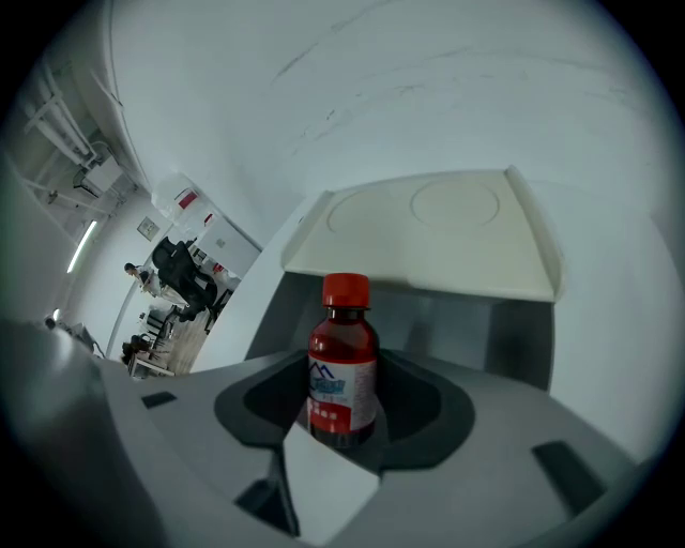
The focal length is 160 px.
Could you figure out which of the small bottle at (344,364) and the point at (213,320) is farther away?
The point at (213,320)
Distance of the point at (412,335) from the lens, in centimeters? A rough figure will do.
14 centimeters
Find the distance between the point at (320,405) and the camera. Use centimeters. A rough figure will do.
8 centimeters
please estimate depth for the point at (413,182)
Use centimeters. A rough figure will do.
16 centimeters
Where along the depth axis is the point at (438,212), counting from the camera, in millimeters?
122 millimeters
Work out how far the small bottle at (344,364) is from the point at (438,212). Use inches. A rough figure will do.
5 inches
